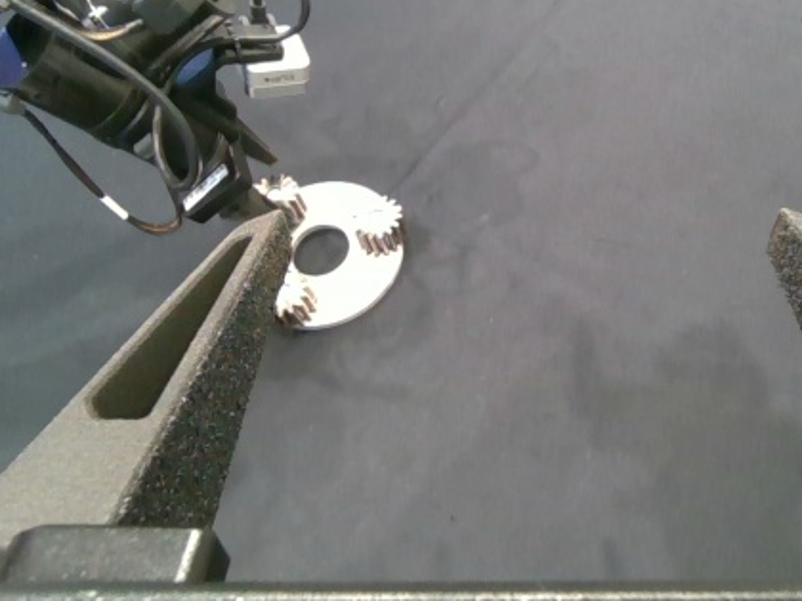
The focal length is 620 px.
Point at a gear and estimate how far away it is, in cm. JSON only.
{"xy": [380, 220], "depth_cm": 50.5}
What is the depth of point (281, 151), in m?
0.588
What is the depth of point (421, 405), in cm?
45.2
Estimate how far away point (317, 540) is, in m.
0.413
